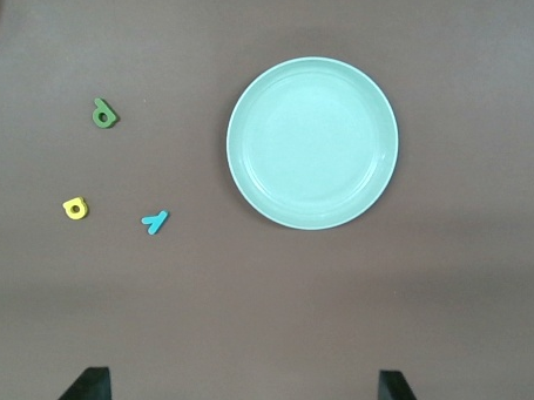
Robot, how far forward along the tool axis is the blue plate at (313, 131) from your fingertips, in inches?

15.5 in.

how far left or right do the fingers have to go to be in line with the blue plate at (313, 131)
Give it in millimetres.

56 mm to the right.

